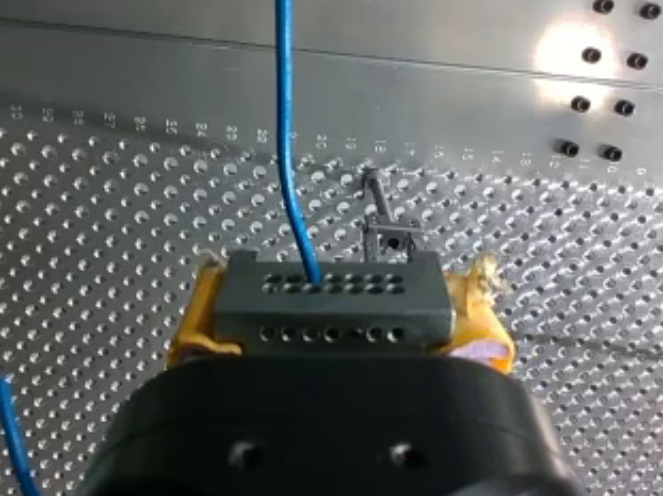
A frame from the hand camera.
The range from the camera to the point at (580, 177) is 44.2 cm.
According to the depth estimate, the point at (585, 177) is 44.2 cm from the camera.
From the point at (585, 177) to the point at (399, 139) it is 13.2 cm.
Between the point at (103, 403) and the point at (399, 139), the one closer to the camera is the point at (399, 139).
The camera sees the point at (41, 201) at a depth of 44.1 cm.
